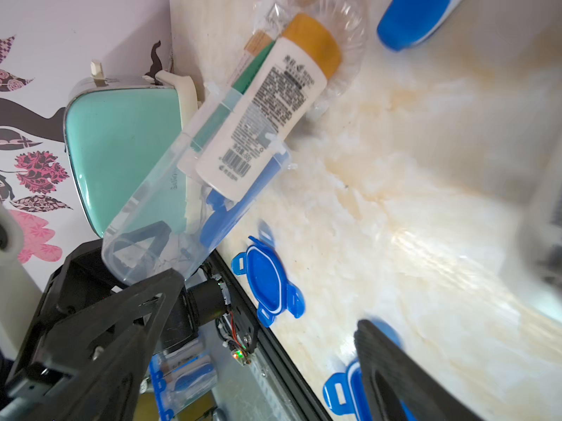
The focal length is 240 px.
Depth estimate for the blue clip lid at (278, 297), please. (Unit: centimetres) roughly 28.7 cm
How far do the fingertips need to slide left or right to match up with the blue clip lid at (278, 297) in centimetres? right: 3.3 cm
